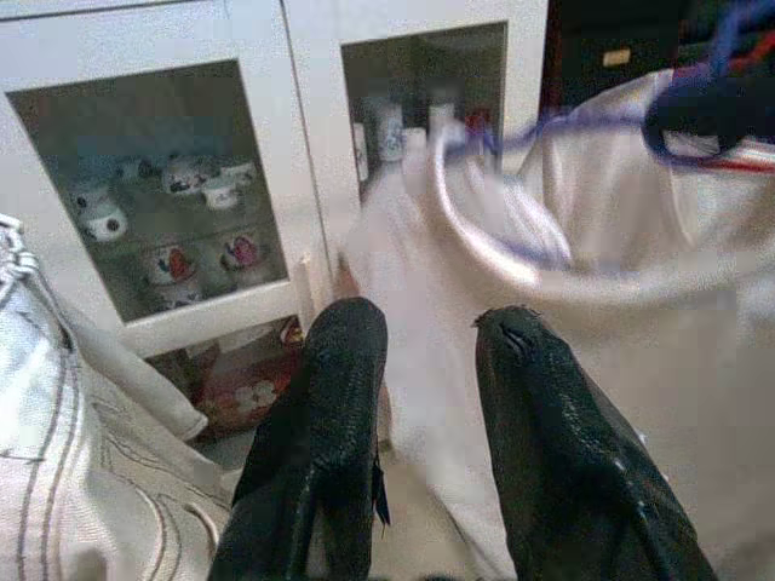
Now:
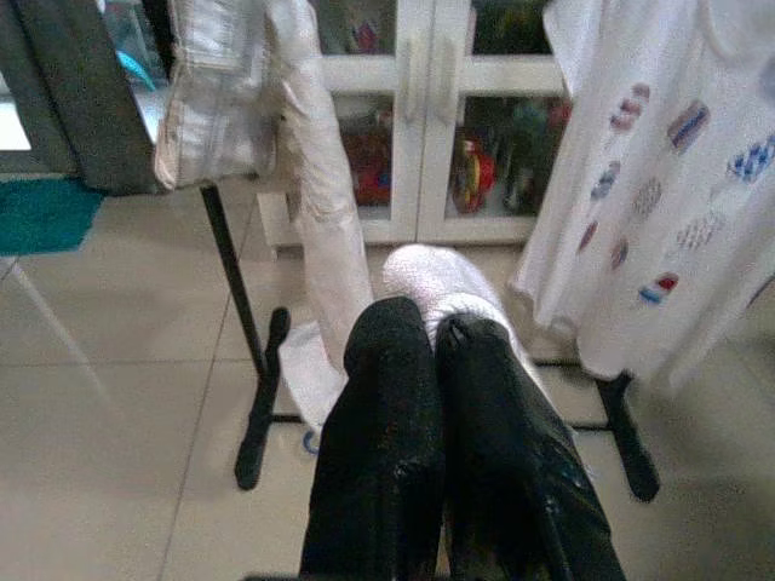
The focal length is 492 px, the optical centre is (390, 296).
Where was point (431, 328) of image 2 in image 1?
moved
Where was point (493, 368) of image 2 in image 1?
on the gripper
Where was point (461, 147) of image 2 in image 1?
hidden
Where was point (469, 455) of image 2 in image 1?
on the gripper
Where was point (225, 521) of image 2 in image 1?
out of view
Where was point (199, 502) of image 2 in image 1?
out of view
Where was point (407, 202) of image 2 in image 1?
hidden
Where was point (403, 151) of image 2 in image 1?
hidden
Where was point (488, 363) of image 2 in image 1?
on the gripper
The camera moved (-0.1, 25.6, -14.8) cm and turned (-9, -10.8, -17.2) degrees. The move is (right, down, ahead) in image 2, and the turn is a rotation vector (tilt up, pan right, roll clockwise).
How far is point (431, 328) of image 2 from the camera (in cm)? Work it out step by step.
Same point in image 1: it moved, so can't triangulate
Depth by eye ≈ 8.5 cm
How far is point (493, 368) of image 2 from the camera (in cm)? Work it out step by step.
Same point in image 1: it moves with the camera, so can't triangulate
Depth by eye ≈ 7.1 cm
